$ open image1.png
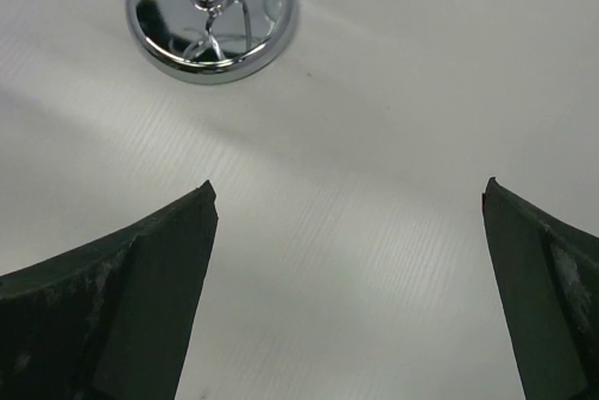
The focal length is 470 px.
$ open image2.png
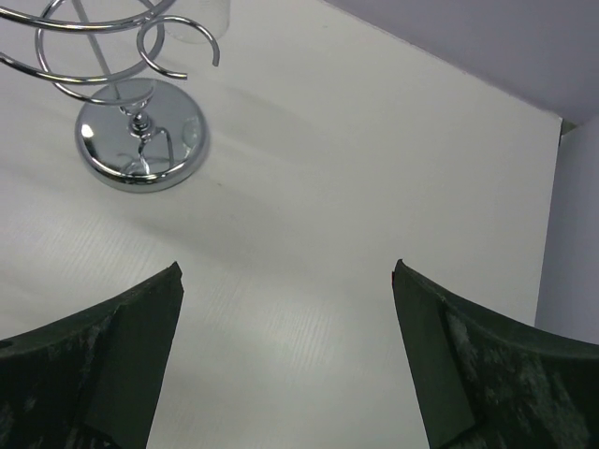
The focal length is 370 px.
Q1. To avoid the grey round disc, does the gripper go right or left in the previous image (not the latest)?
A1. Right

